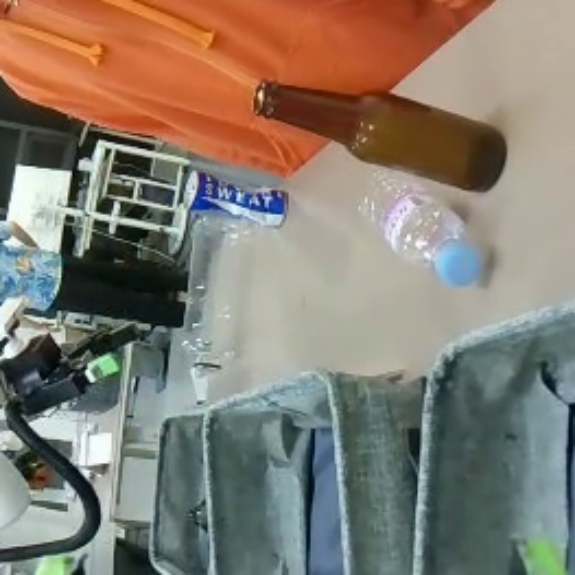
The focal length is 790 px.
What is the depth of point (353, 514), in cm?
52.6
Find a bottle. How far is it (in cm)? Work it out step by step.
Pixel: (405, 136)
Edge pixels: (259, 90), (501, 166)
Span in pixels = √((501 − 259)² + (166 − 90)²) = 254 px
Real span ≈ 18.9 cm
Depth = focal length × real span / span in pixels = 790 × 18.9 / 254 = 58.8 cm
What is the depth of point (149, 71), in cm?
86.2
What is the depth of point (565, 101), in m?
0.511
